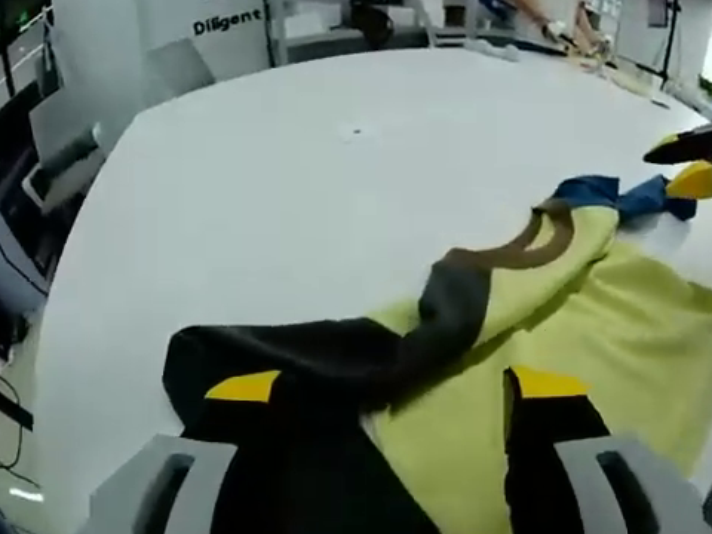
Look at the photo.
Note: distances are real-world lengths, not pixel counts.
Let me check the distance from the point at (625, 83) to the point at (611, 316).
About 1309 mm.
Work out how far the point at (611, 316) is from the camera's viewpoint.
About 194 mm.
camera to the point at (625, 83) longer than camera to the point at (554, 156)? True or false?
True.
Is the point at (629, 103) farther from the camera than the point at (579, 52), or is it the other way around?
The point at (579, 52).
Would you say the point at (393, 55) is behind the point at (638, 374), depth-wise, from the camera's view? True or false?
True.
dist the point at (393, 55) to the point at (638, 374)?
About 1007 mm.
